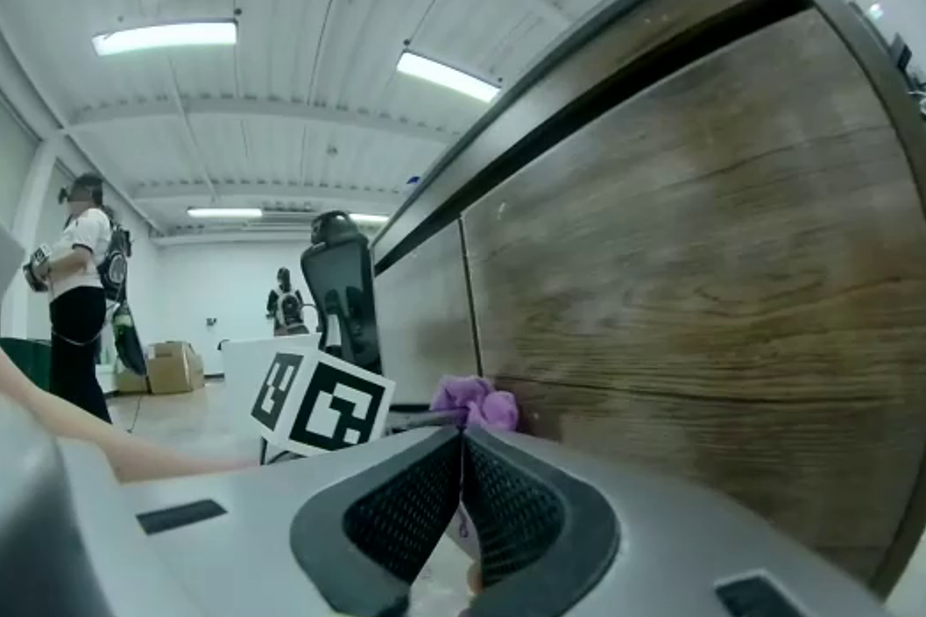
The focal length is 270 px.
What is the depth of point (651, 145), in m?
0.14
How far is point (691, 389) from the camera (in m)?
0.13
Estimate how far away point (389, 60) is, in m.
1.92
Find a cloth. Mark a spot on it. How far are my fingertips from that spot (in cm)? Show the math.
Where the fingertips would meet: at (445, 422), depth ≈ 10.7 cm
Cloth: at (488, 409), depth ≈ 26.3 cm
Forward = object depth - fingertip depth = 26.3 - 10.7 = 15.6 cm
Right of the fingertips ≈ 3.5 cm
Down from the fingertips ≈ 6.4 cm
Total distance = √(forward² + right² + down²) = √(15.6² + 3.5² + 6.4²) = 17.2 cm
